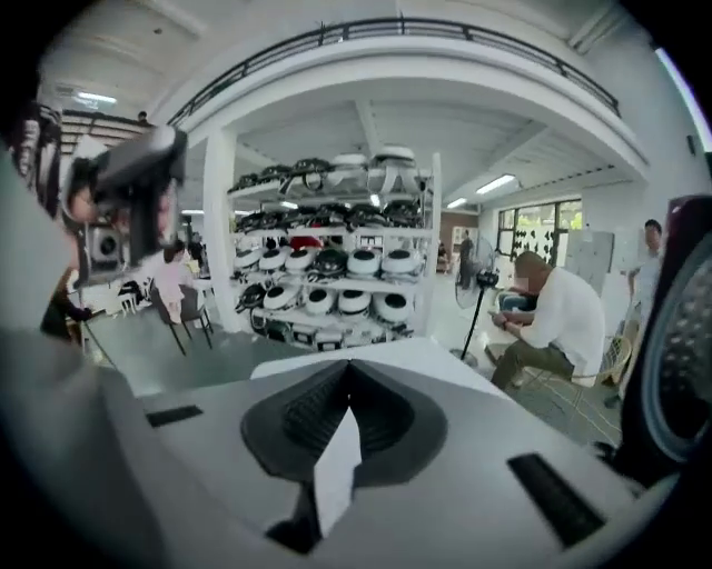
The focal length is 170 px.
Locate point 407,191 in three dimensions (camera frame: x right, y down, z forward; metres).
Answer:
(0.355, -0.583, 1.019)

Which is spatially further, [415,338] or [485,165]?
[485,165]

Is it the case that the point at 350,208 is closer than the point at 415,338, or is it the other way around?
the point at 415,338

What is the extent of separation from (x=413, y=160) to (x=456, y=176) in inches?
117.71

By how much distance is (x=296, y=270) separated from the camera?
1474 millimetres

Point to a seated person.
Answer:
[550, 323]

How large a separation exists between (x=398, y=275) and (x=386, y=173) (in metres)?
0.725

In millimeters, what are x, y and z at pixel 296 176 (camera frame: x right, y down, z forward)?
(-459, -817, 1172)

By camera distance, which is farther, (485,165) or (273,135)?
(485,165)

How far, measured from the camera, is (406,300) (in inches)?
53.61

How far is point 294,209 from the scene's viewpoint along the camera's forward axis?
4.674ft

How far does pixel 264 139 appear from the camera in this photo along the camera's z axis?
6.120ft

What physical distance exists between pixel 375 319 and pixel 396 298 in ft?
0.859

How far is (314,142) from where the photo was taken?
2133 mm

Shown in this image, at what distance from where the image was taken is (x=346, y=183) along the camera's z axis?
1.199 meters

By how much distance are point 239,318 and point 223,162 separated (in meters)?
1.766

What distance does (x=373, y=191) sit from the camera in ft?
3.580

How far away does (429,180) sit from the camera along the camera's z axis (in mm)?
987
